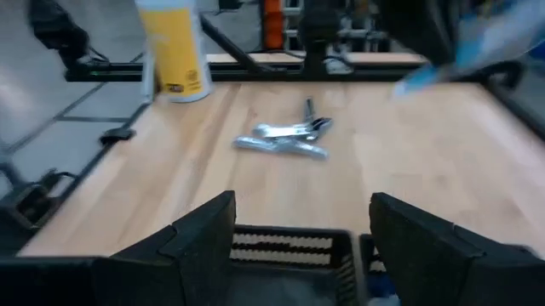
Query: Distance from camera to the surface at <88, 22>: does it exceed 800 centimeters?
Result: no
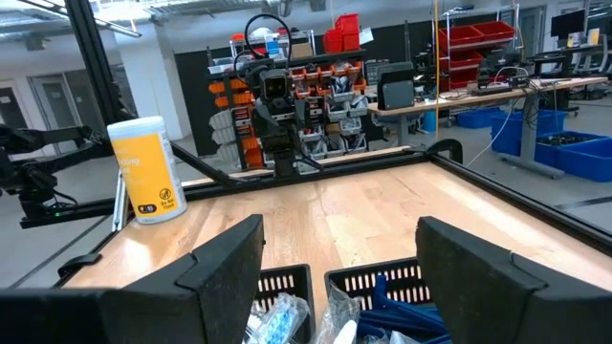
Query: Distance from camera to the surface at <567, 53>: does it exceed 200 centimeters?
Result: yes
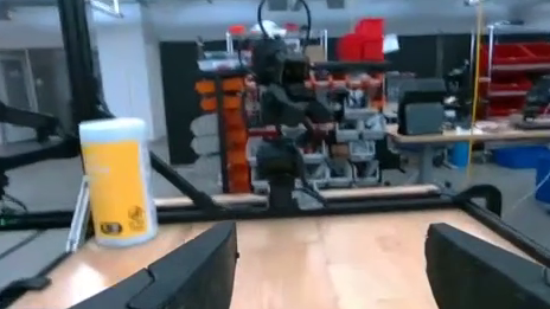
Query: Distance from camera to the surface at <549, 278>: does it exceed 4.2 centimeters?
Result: yes
